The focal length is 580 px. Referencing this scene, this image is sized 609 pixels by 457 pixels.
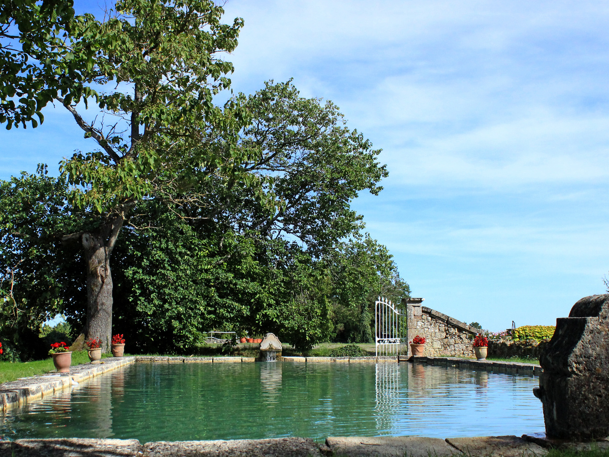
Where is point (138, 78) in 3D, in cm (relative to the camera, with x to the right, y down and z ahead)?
(-440, -397, 1509)

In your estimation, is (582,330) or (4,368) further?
(4,368)

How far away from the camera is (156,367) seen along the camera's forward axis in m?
15.9

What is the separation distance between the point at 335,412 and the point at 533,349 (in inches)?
453

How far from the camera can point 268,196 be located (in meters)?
18.3

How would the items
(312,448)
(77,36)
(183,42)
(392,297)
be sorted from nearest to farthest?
(312,448), (77,36), (183,42), (392,297)

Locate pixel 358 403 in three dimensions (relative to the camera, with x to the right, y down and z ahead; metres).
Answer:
(0.80, 2.61, 8.81)

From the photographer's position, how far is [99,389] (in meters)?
10.2

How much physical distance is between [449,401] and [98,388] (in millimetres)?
6094

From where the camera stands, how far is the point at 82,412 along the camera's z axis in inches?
295

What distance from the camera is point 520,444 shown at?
15.7ft

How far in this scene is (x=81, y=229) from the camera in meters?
19.4

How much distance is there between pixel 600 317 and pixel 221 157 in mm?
12487

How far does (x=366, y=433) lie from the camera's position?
20.3 feet

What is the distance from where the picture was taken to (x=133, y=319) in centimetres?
2126

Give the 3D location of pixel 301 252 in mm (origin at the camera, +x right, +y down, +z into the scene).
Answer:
(-141, 957, 23164)

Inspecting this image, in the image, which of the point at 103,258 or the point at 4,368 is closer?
the point at 4,368

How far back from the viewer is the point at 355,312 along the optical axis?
41863 millimetres

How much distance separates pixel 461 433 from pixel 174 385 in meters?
6.52

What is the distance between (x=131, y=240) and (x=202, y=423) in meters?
15.2

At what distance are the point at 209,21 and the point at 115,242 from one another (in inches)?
338

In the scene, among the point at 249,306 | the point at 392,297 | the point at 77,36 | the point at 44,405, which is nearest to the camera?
the point at 44,405

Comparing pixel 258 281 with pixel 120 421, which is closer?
pixel 120 421
